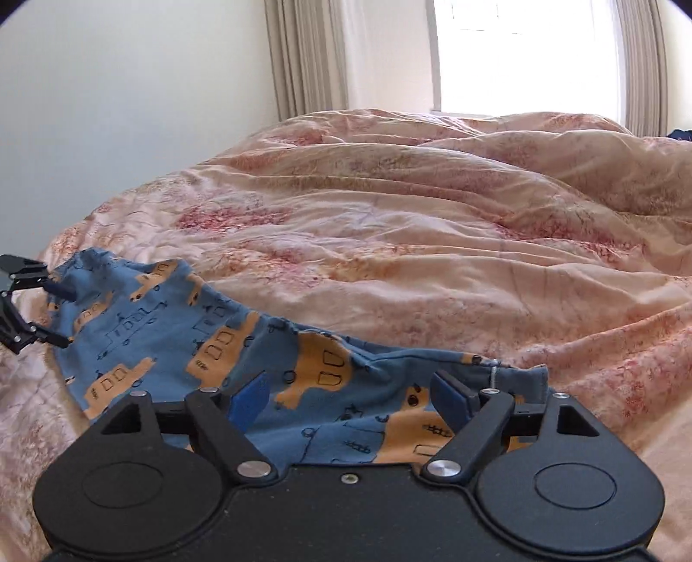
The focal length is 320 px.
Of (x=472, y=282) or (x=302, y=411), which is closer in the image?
(x=302, y=411)

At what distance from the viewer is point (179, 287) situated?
0.334 m

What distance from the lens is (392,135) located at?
837 millimetres

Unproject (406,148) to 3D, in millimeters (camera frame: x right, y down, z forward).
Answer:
(103, -276, 546)

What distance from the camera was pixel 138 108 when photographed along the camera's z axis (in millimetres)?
1318

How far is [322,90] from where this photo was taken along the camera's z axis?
2.210m

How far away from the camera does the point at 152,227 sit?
21.89 inches

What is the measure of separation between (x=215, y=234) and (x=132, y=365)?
0.945ft

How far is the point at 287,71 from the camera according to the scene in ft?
7.285

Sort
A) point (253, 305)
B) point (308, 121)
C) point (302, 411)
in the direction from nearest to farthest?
1. point (302, 411)
2. point (253, 305)
3. point (308, 121)

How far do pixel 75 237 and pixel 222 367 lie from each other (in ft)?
2.136

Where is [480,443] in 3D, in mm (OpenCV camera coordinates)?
(30, 33, 64)

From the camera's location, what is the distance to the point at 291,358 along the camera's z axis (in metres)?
0.226

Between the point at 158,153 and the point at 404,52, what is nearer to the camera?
the point at 158,153

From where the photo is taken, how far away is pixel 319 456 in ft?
0.529

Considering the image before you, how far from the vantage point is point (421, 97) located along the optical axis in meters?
2.126

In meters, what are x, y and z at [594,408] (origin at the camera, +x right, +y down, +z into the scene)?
(0.146, 0.066, 0.145)

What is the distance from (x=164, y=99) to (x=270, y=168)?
1.504m

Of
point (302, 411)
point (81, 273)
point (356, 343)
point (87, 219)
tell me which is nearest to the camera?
point (302, 411)

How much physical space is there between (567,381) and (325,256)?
0.271 meters

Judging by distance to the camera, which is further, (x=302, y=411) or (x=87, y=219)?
(x=87, y=219)

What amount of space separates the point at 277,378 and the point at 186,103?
7.125 feet

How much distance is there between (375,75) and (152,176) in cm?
184.1
